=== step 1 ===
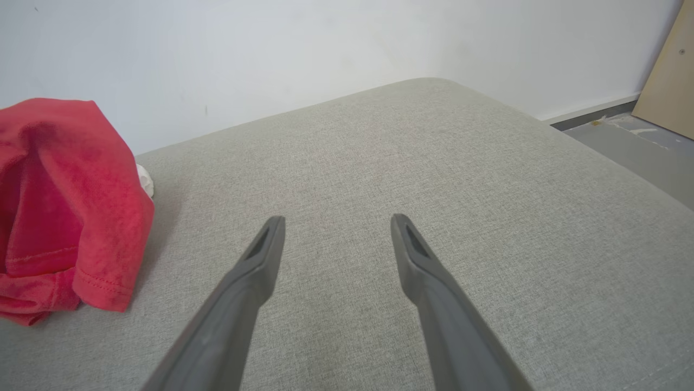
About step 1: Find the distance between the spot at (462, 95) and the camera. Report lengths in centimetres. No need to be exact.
40
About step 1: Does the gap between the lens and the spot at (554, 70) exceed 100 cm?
no
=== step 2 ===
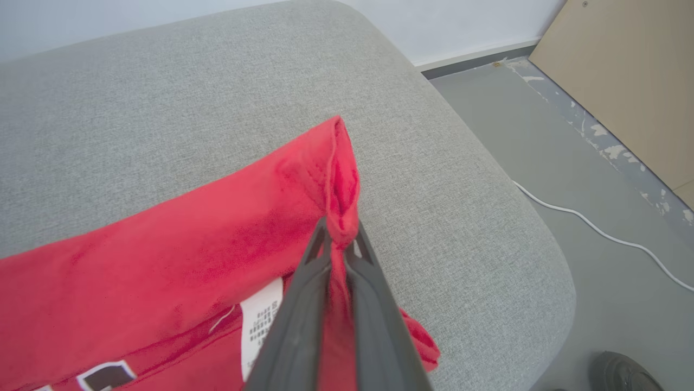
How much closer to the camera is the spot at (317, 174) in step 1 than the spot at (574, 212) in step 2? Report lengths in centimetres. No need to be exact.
36
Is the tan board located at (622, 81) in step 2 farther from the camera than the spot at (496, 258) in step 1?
yes
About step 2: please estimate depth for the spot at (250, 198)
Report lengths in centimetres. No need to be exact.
17
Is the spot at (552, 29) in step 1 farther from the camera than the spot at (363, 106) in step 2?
yes
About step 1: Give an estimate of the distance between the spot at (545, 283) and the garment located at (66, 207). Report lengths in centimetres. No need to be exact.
35
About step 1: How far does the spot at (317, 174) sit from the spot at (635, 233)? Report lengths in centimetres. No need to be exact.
26
